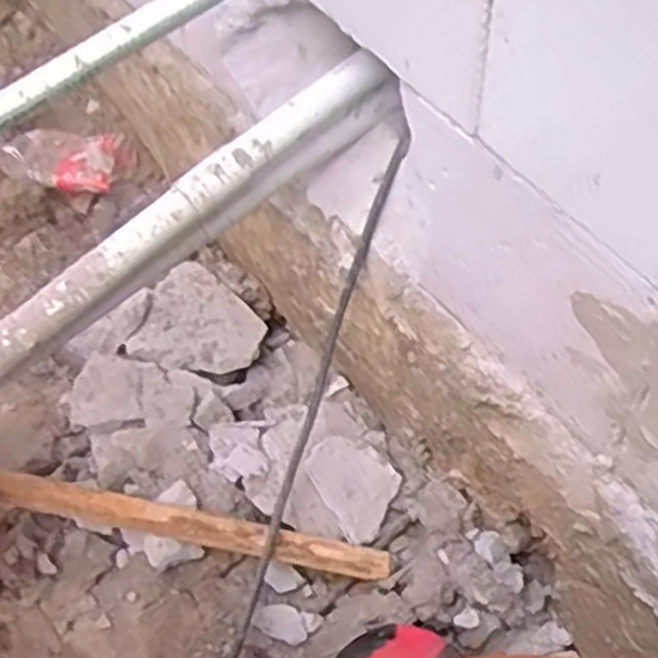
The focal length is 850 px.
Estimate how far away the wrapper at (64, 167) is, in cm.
115.9
